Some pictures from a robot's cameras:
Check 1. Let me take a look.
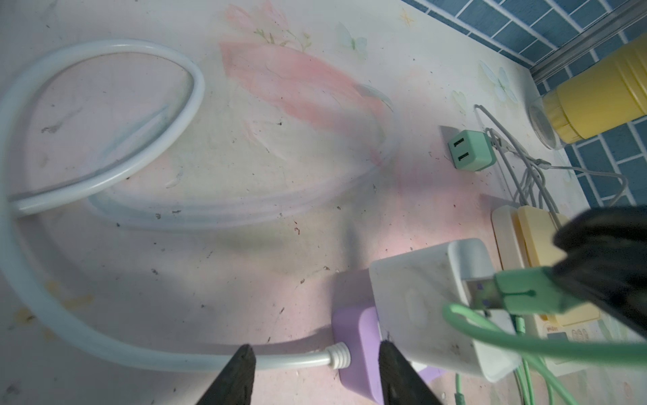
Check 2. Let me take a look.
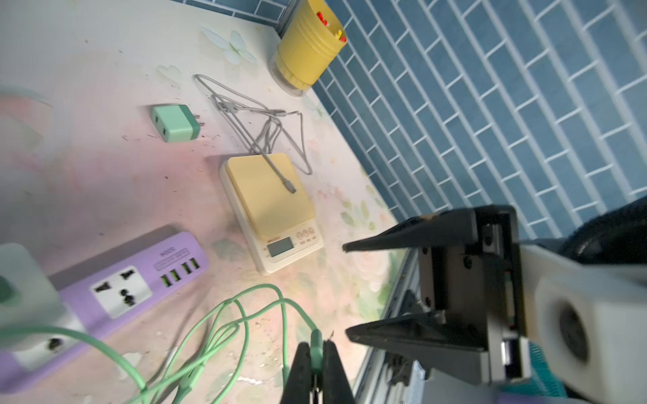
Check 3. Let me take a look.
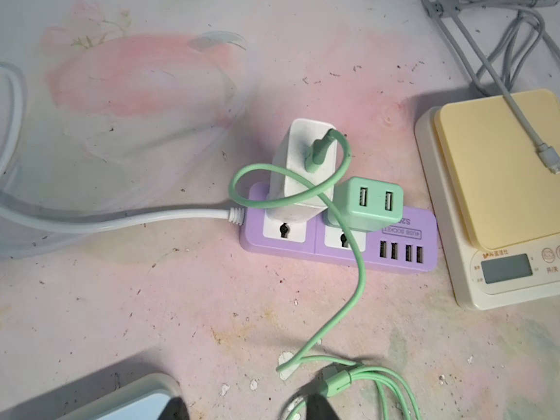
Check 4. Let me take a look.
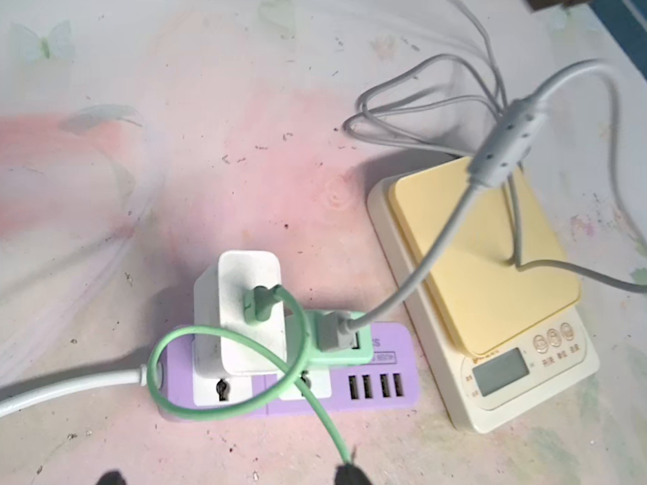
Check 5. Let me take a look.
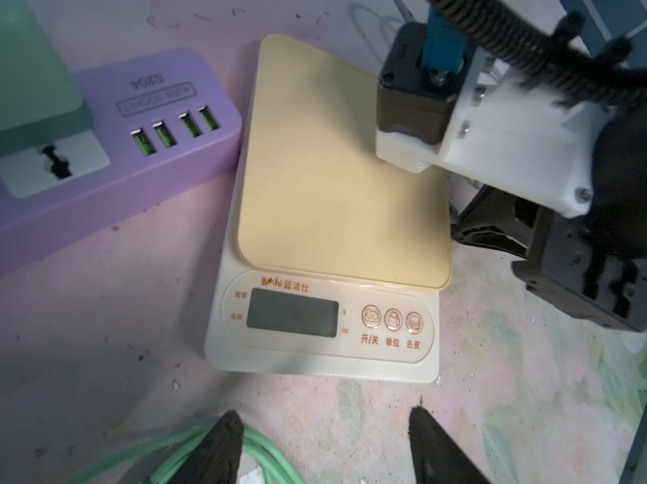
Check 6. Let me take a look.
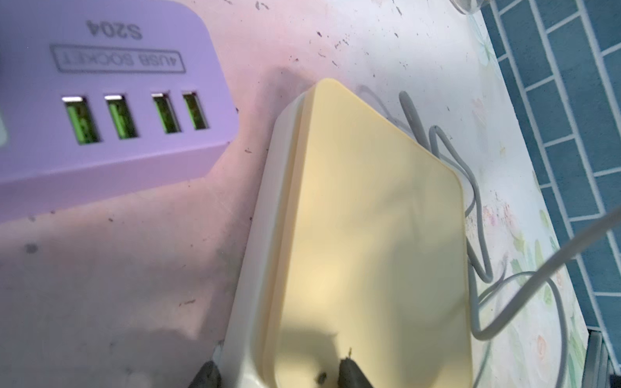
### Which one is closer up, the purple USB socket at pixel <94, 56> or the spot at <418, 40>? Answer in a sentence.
The purple USB socket at pixel <94, 56> is in front.

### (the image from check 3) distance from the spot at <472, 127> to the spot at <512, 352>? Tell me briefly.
Somewhere around 7.5 inches.

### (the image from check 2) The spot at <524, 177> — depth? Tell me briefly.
About 21.3 inches.

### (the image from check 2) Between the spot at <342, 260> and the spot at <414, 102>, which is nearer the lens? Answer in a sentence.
That's the spot at <342, 260>.

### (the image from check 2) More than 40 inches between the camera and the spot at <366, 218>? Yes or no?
No

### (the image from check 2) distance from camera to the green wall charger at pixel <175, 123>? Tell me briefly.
11.9 inches, roughly.

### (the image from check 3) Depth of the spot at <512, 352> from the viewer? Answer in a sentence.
The spot at <512, 352> sits about 12.3 inches away.

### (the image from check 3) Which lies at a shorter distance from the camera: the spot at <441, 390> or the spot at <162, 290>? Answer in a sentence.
The closer one is the spot at <162, 290>.

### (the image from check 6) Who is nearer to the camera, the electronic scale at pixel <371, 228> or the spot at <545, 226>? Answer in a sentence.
The electronic scale at pixel <371, 228> is the nearer one.

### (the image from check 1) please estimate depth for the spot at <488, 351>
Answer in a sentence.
The depth is 3.6 inches.

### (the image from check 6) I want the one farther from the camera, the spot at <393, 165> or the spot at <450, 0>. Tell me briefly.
the spot at <450, 0>

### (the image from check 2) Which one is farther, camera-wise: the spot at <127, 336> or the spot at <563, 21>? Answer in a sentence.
The spot at <563, 21> is the more distant one.

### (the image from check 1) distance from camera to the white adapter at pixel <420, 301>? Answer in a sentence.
The camera is 4.4 inches from the white adapter at pixel <420, 301>.

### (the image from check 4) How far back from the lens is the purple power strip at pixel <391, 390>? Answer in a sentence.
The camera is 11.9 inches from the purple power strip at pixel <391, 390>.

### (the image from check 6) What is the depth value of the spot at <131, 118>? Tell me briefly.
Around 2.9 inches.

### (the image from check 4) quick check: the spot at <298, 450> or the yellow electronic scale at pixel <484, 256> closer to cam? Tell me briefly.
Looks like the spot at <298, 450>.

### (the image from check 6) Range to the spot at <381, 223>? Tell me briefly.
About 5.2 inches.

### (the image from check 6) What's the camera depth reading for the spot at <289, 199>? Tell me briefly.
4.0 inches.

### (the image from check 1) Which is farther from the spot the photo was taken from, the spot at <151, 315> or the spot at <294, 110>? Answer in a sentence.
I'd go with the spot at <294, 110>.

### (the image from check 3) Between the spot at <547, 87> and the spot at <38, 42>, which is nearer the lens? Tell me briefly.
Should be the spot at <38, 42>.

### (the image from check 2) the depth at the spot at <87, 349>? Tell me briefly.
7.7 inches.

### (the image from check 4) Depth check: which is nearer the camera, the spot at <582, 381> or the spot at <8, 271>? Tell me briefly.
Going with the spot at <8, 271>.

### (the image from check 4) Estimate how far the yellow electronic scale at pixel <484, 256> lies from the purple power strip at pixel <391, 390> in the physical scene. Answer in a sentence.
That's roughly 4.7 inches.

